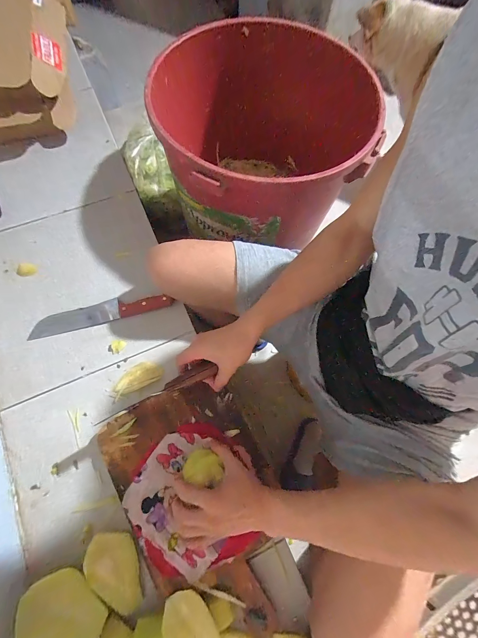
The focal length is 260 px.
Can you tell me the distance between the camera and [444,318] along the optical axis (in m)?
0.262

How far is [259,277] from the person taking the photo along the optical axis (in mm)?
455

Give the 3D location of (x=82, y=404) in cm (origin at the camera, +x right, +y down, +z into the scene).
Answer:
(-29.3, 15.9, 49.5)

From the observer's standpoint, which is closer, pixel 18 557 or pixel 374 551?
pixel 374 551

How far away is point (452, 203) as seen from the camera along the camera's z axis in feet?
0.783

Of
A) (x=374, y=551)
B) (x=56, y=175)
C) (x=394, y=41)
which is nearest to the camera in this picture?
(x=374, y=551)

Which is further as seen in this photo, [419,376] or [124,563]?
[124,563]

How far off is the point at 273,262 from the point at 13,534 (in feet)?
2.001

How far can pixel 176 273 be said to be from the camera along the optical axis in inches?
17.98

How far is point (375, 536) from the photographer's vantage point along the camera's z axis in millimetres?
289

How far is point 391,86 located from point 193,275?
1.018m

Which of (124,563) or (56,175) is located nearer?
(124,563)

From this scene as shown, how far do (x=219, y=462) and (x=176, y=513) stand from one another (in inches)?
3.45

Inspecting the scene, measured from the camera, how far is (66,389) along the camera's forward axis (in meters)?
0.504

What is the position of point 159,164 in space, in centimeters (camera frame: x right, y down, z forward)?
(-27.2, -52.4, 90.1)

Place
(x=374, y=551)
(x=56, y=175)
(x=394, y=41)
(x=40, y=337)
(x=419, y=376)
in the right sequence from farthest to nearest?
1. (x=394, y=41)
2. (x=56, y=175)
3. (x=40, y=337)
4. (x=419, y=376)
5. (x=374, y=551)

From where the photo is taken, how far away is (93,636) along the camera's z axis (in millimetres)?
365

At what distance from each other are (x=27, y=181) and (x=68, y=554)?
0.805m

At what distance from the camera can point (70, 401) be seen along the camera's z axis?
496mm

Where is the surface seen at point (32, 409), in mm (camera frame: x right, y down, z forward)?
(-380, 166, 488)

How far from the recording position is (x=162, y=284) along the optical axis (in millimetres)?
485

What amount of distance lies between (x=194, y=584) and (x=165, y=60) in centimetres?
90.5

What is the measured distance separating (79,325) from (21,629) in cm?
44.1
